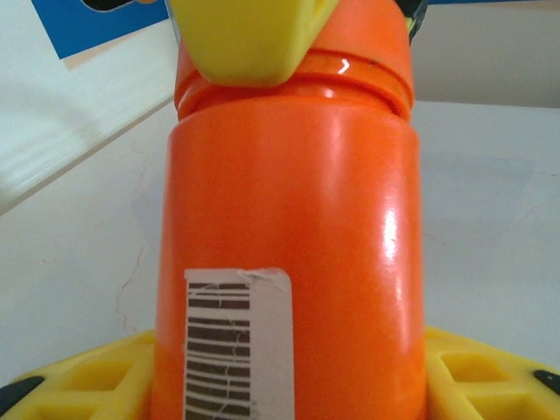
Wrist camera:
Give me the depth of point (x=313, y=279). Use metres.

Maybe 0.054m.

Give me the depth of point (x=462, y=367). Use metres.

Maybe 0.067m.

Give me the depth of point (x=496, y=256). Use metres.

Maybe 0.288m.

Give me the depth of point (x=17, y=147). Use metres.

Maybe 0.434m.

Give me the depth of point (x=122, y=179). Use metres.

Maybe 0.447m.

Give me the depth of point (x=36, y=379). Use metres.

Maybe 0.059m.

